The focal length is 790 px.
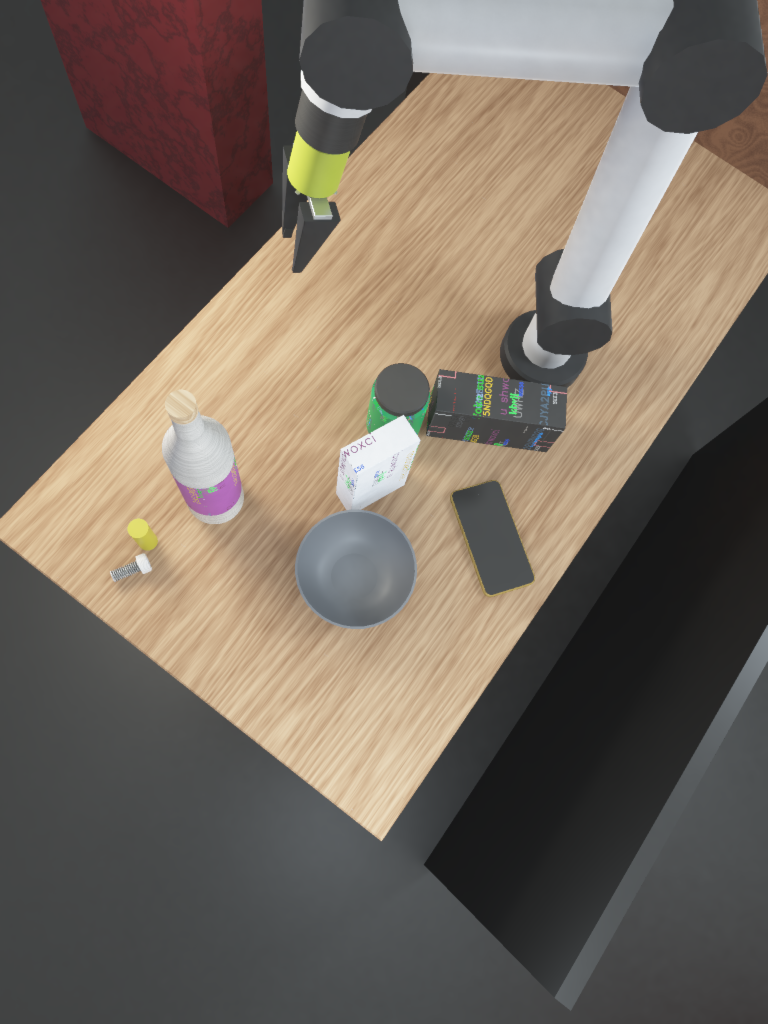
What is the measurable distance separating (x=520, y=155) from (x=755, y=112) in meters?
0.356

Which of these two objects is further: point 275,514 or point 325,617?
point 275,514

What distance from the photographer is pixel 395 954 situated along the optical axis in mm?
1641

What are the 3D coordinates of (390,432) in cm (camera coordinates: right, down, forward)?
(0.8, -9.4, 92.8)

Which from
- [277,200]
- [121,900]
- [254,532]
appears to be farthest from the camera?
[277,200]

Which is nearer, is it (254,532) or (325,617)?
(325,617)

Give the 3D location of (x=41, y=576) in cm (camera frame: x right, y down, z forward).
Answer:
(-78.1, 14.7, 179.7)

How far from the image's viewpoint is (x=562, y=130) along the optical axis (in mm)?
1289

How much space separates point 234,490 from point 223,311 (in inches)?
12.33

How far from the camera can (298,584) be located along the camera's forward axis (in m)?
0.981

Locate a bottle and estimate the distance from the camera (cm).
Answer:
(201, 461), 85.3 cm

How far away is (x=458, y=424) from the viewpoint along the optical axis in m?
1.062

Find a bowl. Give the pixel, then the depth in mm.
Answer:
(356, 569), 1044 mm

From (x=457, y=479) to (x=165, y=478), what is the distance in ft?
1.306

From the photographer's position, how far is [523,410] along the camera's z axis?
1038mm

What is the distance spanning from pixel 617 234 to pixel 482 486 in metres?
0.381

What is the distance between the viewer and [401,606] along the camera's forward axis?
0.985 metres

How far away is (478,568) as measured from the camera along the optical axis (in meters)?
1.055

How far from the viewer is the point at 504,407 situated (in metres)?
1.037
